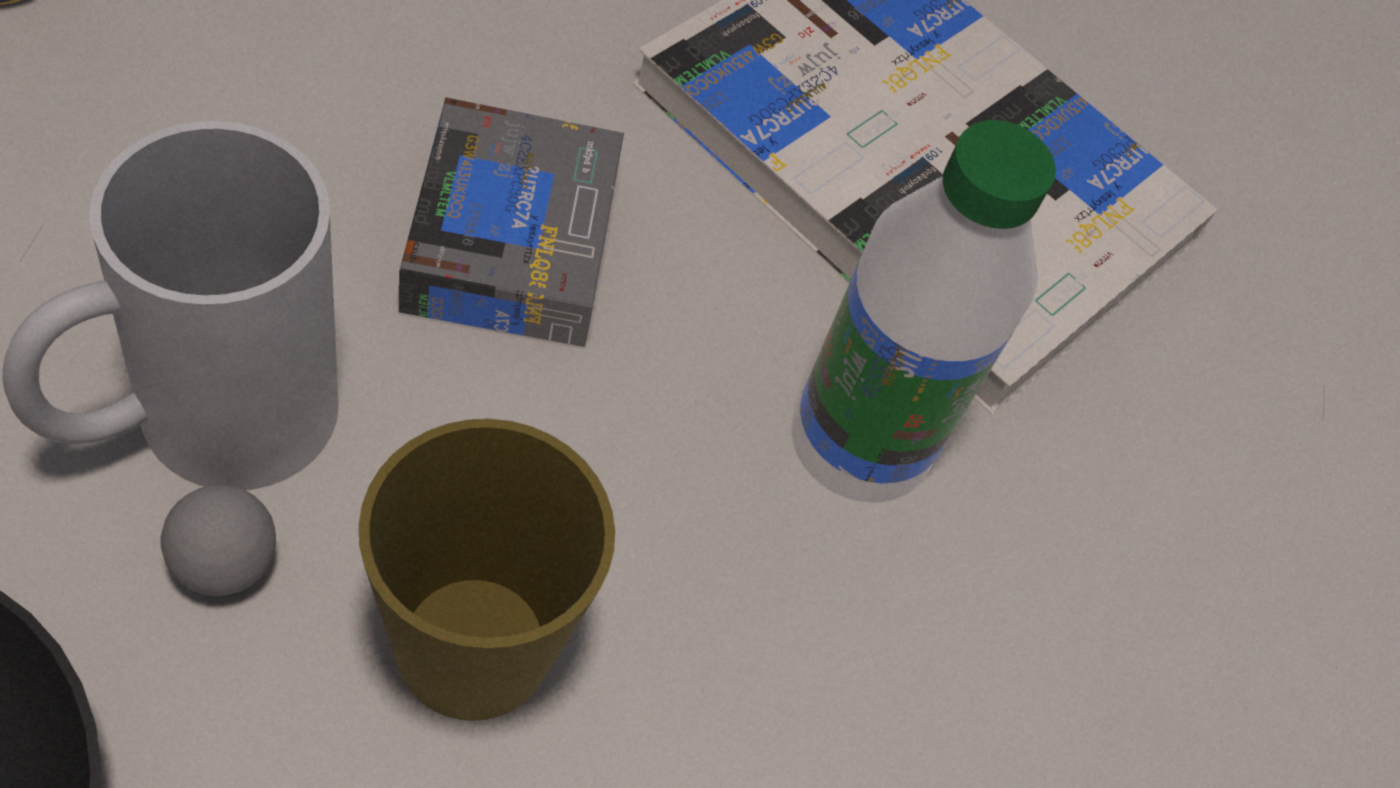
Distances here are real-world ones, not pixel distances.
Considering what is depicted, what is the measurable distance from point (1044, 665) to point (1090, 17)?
0.331 m

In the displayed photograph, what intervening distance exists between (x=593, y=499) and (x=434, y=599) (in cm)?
9.2

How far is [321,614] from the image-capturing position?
1.693ft

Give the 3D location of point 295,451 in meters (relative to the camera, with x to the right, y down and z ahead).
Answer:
(-0.136, 0.019, 0.528)

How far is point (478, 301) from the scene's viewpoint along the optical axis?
1.869 feet

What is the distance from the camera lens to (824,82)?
2.136 feet

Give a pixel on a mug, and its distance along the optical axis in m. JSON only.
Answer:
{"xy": [204, 354], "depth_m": 0.462}

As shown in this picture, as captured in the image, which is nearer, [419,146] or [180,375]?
[180,375]

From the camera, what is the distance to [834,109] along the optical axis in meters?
0.644

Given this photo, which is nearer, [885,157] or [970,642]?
[970,642]

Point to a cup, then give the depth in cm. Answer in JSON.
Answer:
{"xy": [483, 560], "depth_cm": 51.8}

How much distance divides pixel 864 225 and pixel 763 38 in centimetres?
10.1

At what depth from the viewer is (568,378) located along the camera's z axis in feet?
1.902

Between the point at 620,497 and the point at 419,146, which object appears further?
the point at 419,146

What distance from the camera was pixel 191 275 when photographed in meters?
0.528

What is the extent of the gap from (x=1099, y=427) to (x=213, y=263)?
1.094 ft

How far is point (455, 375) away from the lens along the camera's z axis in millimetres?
572

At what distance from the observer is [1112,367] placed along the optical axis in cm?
62.6

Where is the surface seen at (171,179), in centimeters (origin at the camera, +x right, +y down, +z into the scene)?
(-16.3, -6.6, 48.4)
